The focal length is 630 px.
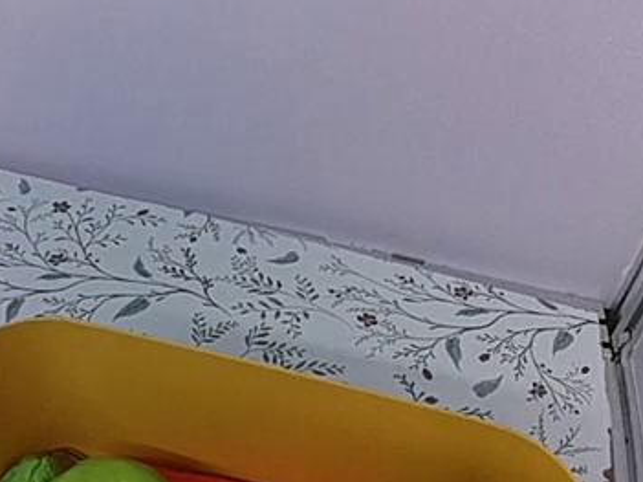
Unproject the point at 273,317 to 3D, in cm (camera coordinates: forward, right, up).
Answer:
(46.8, -3.6, -5.8)

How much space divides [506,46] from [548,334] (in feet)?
0.750

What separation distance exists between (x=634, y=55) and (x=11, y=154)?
584 mm

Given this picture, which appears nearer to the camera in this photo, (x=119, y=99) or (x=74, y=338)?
(x=74, y=338)

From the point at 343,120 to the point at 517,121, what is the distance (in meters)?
0.139

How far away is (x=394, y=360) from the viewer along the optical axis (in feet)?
1.472

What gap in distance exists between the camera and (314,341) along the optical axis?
0.453m

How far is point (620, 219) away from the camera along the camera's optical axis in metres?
0.496

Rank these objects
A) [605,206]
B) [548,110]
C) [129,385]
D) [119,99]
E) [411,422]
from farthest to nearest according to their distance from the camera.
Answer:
[119,99] → [605,206] → [548,110] → [129,385] → [411,422]

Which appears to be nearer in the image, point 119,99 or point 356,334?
point 356,334

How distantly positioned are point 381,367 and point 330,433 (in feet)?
0.493

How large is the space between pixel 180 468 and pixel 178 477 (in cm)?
1.3

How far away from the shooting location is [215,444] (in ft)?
1.030

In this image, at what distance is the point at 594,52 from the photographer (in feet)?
1.387

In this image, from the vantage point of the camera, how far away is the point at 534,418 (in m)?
0.419

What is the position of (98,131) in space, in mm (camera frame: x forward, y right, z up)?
(550, -207, 104)

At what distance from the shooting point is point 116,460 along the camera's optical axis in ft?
0.915

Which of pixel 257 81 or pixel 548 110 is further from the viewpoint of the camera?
pixel 257 81

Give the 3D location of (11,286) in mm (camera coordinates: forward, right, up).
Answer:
(457, -247, -36)

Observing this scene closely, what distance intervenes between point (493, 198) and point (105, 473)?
376mm

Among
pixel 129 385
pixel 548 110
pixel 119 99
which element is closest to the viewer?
pixel 129 385

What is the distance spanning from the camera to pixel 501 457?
0.893 ft

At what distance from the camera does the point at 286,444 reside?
0.306 meters
